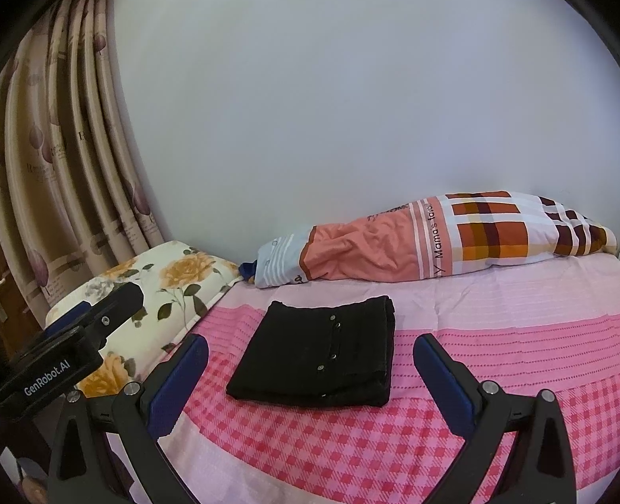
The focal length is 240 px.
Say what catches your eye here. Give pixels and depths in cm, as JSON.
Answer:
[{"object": "pink sheet", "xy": [491, 308], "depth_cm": 34.6}]

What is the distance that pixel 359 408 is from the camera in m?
0.280

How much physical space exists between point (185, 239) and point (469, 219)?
1.038m

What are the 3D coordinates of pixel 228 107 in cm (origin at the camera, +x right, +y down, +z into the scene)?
(-24.9, -44.6, 62.4)

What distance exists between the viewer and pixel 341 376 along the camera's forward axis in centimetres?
29.8

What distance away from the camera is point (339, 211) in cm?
67.7

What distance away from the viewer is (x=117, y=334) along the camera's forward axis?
1.426 ft

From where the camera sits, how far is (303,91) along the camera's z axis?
540 millimetres

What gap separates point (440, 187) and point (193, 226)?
0.891m

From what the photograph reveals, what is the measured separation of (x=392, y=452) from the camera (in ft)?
0.672

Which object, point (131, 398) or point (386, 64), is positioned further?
point (386, 64)

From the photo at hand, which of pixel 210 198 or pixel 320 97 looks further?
pixel 210 198

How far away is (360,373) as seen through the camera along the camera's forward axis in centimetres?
28.9

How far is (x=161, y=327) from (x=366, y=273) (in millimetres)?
513

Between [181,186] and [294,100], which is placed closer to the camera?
[294,100]

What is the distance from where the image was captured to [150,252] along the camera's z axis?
73.1 cm

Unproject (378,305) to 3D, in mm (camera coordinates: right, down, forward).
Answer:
(113, 88, 385)

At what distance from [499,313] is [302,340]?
362 mm
